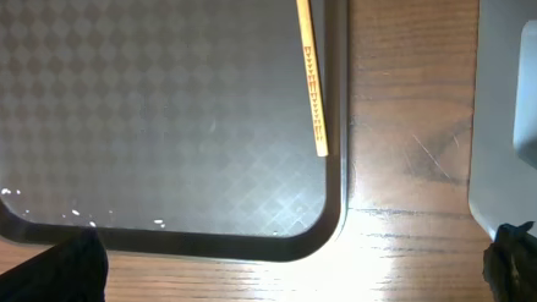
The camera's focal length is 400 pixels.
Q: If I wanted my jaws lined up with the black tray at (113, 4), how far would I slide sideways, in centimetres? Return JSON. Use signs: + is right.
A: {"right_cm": -12.3}
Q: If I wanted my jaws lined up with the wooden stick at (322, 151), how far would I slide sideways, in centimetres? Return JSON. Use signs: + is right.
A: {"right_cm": 2.1}
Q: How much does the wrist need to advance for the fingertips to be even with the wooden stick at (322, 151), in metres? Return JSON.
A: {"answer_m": 0.164}
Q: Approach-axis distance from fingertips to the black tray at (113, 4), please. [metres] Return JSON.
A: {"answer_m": 0.207}
